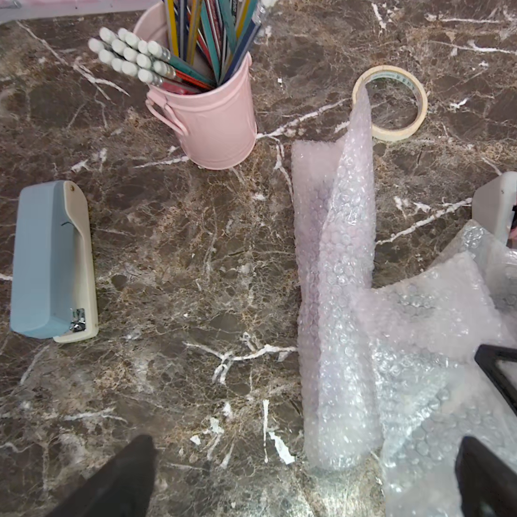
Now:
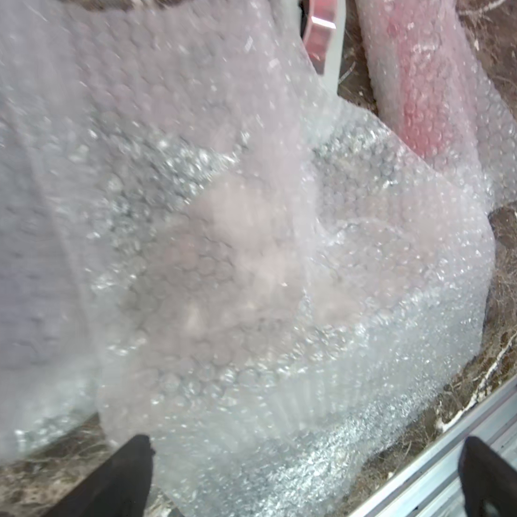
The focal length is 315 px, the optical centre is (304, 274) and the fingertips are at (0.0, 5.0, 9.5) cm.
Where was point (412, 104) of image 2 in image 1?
out of view
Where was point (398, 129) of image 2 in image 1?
out of view
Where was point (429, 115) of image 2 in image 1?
out of view
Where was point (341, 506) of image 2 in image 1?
out of view
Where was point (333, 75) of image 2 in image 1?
out of view
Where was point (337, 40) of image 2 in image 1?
out of view
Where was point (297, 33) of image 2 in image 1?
[508, 228]
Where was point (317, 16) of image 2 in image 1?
out of view
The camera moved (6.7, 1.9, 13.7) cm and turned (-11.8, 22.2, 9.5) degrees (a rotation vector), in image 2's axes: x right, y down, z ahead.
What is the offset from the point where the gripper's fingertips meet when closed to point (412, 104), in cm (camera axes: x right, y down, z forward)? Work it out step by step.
In image 1: out of view, so can't triangulate
Estimated depth ~ 26.8 cm
Right of the camera ~ 9.3 cm
Down from the camera ~ -13.5 cm
From the fingertips = (right, down, depth) - fingertips = (9.3, -13.5, 26.8) - (0.0, 5.0, 9.5) = (9.3, -18.5, 17.3) cm
If I closed now, would that point be between the fingertips? no
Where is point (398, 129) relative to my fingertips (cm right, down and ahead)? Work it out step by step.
In image 1: out of view, so can't triangulate
Estimated depth ~ 28.1 cm
Right of the camera ~ 8.5 cm
Down from the camera ~ -12.1 cm
From the fingertips = (right, down, depth) - fingertips = (8.5, -12.1, 28.1) - (0.0, 5.0, 9.5) = (8.5, -17.1, 18.6) cm
If I closed now, would that point be between the fingertips? no
